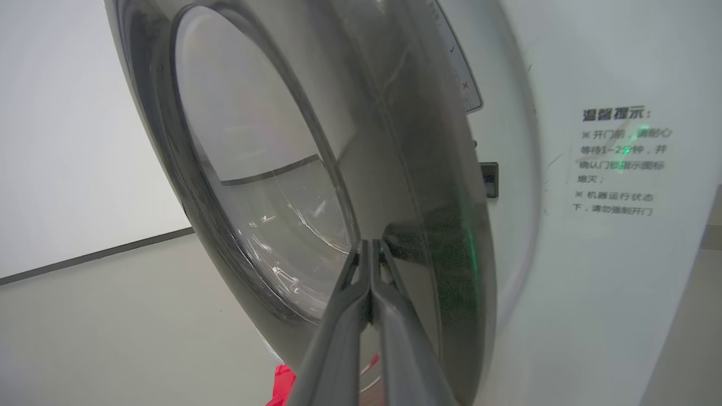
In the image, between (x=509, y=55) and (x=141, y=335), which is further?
(x=141, y=335)

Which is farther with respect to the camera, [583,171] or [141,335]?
[141,335]

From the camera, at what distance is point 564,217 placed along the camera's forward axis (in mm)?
124

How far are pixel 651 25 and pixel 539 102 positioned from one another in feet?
0.133

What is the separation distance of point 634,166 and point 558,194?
30 millimetres

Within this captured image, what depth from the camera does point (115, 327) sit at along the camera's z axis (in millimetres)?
805

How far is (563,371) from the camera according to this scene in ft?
0.506

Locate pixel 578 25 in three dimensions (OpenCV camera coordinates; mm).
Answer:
(74, -60, 91)

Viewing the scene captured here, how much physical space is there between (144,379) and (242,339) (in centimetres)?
24.8

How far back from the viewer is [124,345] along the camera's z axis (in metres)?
0.783

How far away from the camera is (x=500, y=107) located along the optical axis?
0.131m

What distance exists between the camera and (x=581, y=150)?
0.106m

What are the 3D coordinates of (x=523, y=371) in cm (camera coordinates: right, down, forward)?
(10.4, 11.0, 17.4)

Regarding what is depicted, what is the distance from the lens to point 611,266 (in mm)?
116

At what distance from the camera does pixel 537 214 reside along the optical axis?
5.50 inches

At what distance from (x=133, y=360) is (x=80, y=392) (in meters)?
0.125

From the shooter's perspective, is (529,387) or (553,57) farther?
(529,387)

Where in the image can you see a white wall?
(84, 141)

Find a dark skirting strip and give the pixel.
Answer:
(96, 256)
